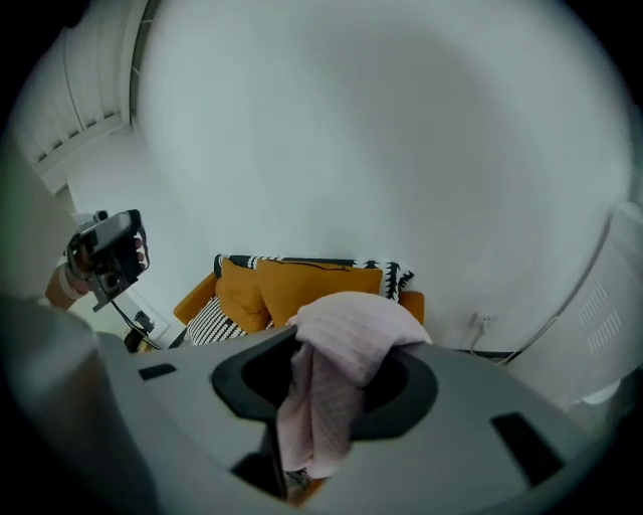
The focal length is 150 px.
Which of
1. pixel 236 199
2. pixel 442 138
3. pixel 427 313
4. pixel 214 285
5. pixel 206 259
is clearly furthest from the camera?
pixel 206 259

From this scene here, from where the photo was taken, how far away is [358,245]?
0.432 meters

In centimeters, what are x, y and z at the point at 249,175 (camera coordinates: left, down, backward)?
(25.7, -27.2, -46.3)

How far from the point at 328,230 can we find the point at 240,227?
508 mm

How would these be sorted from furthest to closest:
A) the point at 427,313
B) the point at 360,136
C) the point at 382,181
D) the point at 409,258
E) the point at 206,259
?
the point at 206,259, the point at 427,313, the point at 409,258, the point at 382,181, the point at 360,136

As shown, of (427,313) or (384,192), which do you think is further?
(427,313)

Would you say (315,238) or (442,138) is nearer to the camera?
(442,138)

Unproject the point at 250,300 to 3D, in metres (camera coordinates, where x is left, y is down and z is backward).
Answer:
(0.361, 0.230, -0.693)

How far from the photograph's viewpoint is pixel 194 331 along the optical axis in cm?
80.6

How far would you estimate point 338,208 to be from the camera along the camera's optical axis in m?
0.390

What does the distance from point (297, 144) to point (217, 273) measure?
131.5 cm

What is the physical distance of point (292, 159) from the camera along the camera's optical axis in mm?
354

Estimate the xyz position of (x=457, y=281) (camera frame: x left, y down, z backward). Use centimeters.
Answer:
(-35.6, 7.3, -32.3)

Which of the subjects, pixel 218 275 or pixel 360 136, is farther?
pixel 218 275

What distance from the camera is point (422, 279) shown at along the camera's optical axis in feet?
1.242

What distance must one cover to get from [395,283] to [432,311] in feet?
0.685

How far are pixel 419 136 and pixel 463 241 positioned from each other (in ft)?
0.791

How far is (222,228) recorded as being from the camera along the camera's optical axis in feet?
2.756

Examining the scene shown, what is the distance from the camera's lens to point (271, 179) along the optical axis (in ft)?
1.412

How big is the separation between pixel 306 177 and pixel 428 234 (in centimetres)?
33.0

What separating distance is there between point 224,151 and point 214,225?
1.970 feet

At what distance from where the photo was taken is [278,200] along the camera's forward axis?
1.556 ft

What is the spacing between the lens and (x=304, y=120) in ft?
0.892
